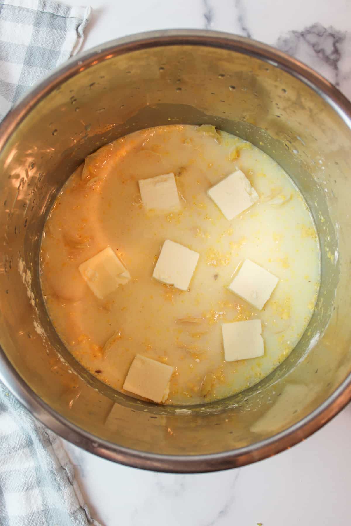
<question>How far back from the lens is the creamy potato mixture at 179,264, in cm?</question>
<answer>Its depth is about 48cm.</answer>
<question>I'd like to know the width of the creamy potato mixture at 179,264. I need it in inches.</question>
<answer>About 9in.</answer>
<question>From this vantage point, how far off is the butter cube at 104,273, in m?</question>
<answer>Approximately 0.49m.</answer>
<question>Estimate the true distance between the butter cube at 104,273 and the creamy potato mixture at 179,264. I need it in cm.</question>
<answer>Best guess: 6cm.</answer>
